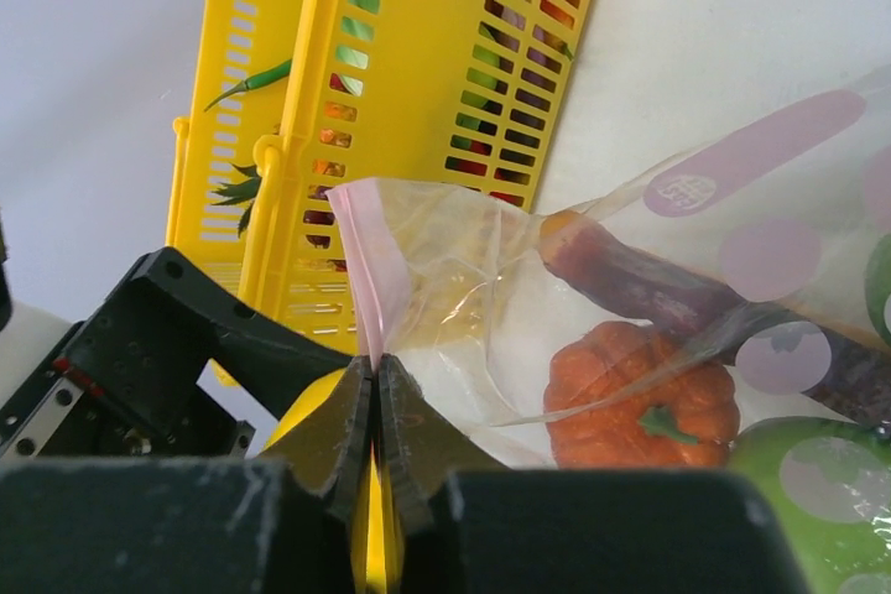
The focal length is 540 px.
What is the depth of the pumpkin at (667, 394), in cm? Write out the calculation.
Actual span ≈ 7.9 cm
Edge pixels: (545, 394), (733, 394)
Span in pixels = 733 - 545 = 188 px
Distance from the camera = focal length · actual span / span in pixels = 540 · 7.9 / 188 = 22.7 cm
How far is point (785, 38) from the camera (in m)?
0.296
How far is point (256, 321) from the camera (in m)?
0.221
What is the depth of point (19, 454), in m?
0.166
